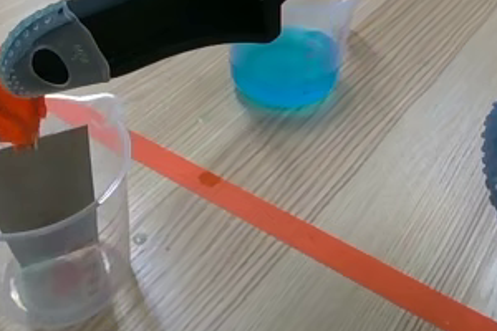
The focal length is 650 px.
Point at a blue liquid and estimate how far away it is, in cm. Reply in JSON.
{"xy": [287, 73], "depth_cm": 42.9}
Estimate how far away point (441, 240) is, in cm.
35.0
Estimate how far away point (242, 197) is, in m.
0.383
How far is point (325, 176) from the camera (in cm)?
39.4
